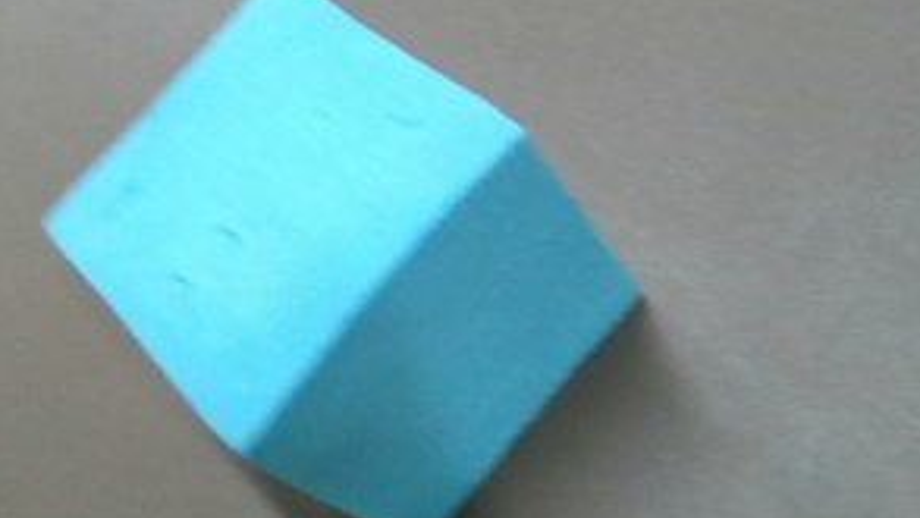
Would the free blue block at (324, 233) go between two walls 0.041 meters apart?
No.

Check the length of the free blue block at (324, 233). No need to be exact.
~0.08 meters.

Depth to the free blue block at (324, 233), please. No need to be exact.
~0.18 meters.

